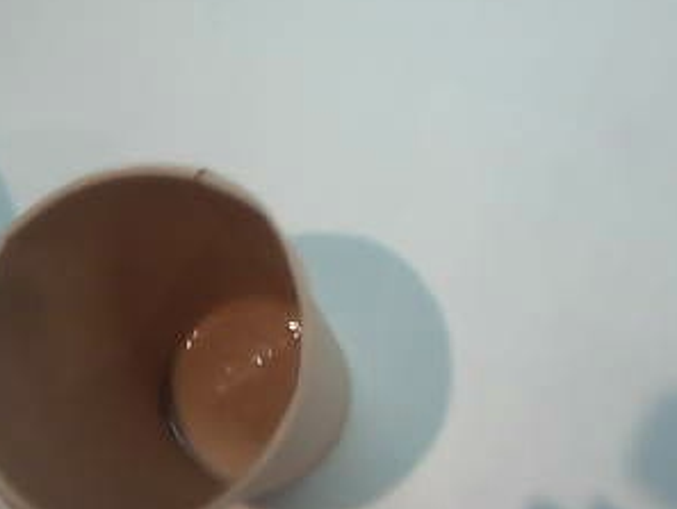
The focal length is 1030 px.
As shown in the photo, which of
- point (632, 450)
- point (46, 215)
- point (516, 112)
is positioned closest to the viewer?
point (46, 215)

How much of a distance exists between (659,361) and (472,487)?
0.191ft

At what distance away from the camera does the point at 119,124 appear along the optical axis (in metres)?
0.326

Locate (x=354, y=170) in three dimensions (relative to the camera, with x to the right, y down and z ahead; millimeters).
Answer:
(5, -25, 305)

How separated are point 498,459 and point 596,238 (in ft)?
0.213

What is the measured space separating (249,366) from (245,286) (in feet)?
0.079

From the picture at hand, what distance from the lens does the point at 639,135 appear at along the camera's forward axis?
29.0 cm

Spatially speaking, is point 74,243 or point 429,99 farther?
point 429,99

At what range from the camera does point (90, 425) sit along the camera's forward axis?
0.248m

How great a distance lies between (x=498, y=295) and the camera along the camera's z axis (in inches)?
11.35

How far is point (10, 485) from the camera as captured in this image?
0.667ft

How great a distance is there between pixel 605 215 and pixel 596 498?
0.243 feet

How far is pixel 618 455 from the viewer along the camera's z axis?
0.273 meters

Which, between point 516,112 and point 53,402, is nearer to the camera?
point 53,402

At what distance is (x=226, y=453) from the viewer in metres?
0.291

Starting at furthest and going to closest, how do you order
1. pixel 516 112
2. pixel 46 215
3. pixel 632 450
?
pixel 516 112, pixel 632 450, pixel 46 215

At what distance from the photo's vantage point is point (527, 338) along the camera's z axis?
0.284 meters

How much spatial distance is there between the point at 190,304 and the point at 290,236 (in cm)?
3.8

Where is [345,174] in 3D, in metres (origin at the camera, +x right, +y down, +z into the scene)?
(0.002, -0.024, 0.306)

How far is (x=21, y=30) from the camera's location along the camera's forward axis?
13.49 inches

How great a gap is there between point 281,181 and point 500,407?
91 mm

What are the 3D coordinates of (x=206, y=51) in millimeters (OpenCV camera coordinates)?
(-42, -65, 325)
